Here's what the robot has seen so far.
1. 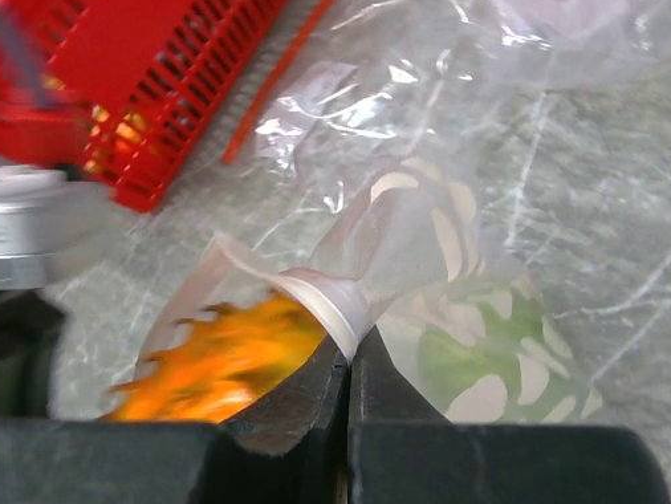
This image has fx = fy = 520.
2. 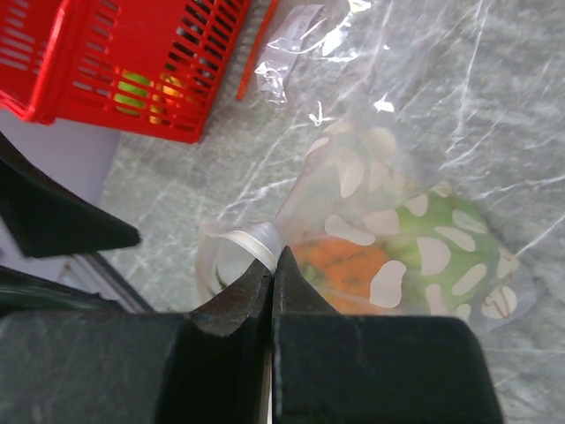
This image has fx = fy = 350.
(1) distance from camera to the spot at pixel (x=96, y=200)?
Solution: about 74.8 cm
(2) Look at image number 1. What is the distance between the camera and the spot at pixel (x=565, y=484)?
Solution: about 3.0 cm
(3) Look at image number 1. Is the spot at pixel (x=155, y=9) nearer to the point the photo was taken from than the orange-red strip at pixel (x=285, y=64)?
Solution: yes
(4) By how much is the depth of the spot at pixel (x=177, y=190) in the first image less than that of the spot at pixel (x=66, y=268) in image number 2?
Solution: 16.2 cm
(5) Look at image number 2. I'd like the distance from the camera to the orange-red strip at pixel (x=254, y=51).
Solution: about 51.4 cm
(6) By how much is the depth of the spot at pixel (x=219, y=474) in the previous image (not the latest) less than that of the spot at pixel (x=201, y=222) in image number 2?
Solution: 50.4 cm
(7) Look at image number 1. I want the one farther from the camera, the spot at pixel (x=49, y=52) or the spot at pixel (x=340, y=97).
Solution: the spot at pixel (x=340, y=97)
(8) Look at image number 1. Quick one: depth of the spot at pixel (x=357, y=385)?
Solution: about 9.6 cm
